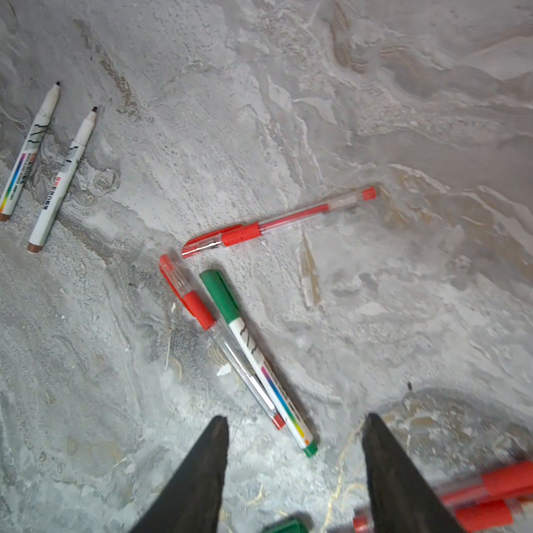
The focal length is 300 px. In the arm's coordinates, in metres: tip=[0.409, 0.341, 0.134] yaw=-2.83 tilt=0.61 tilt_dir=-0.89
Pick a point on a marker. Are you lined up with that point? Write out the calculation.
Marker: at (257, 355)
Going straight down, the gripper lands at: (332, 355)
Error right in the image ~ -0.052 m
Error up in the image ~ 0.000 m
Image right, in the arm's axes = (cos(yaw), sin(yaw)) = (cos(-2.83), sin(-2.83)) = (-0.952, -0.307)
Image up, in the arm's axes = (-sin(yaw), cos(yaw)) = (0.307, -0.952)
Move = error right * image right + error up * image up = -0.052 * (-0.952, -0.307) + 0.000 * (0.307, -0.952) = (0.050, 0.016) m
Goal = tip + move = (0.409, 0.341) + (0.050, 0.016) = (0.459, 0.357) m
Distance to move = sqrt(0.050**2 + 0.016**2) = 0.052 m
Lined up (within 0.02 m)? 0.052 >= 0.02, so no
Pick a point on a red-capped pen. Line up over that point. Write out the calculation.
Red-capped pen: at (195, 304)
Going straight down, the gripper lands at: (332, 355)
Error right in the image ~ -0.101 m
Error up in the image ~ 0.033 m
Image right, in the arm's axes = (cos(yaw), sin(yaw)) = (cos(-2.83), sin(-2.83)) = (-0.952, -0.307)
Image up, in the arm's axes = (-sin(yaw), cos(yaw)) = (0.307, -0.952)
Move = error right * image right + error up * image up = -0.101 * (-0.952, -0.307) + 0.033 * (0.307, -0.952) = (0.106, 0.000) m
Goal = tip + move = (0.409, 0.341) + (0.106, 0.000) = (0.515, 0.341) m
Distance to move = sqrt(0.106**2 + 0.000**2) = 0.106 m
Lined up before the move (within 0.02 m)? 0.106 >= 0.02, so no
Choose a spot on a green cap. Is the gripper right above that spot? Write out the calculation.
Green cap: at (218, 288)
Going straight down, the gripper lands at: (332, 355)
Error right in the image ~ -0.081 m
Error up in the image ~ 0.045 m
Image right, in the arm's axes = (cos(yaw), sin(yaw)) = (cos(-2.83), sin(-2.83)) = (-0.952, -0.307)
Image up, in the arm's axes = (-sin(yaw), cos(yaw)) = (0.307, -0.952)
Move = error right * image right + error up * image up = -0.081 * (-0.952, -0.307) + 0.045 * (0.307, -0.952) = (0.091, -0.018) m
Goal = tip + move = (0.409, 0.341) + (0.091, -0.018) = (0.500, 0.323) m
Distance to move = sqrt(0.091**2 + (-0.018)**2) = 0.093 m
Lined up (within 0.02 m)? 0.093 >= 0.02, so no
